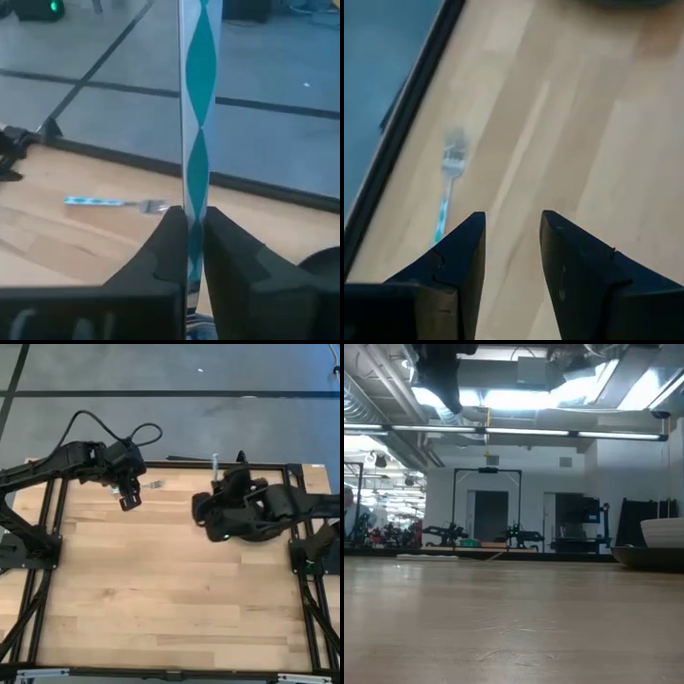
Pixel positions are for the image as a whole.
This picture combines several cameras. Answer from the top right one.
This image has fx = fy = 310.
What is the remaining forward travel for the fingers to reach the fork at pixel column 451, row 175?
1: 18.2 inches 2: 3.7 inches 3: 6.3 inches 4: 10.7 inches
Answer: 4
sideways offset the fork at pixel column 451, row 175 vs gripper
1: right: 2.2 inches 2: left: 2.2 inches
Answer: 2
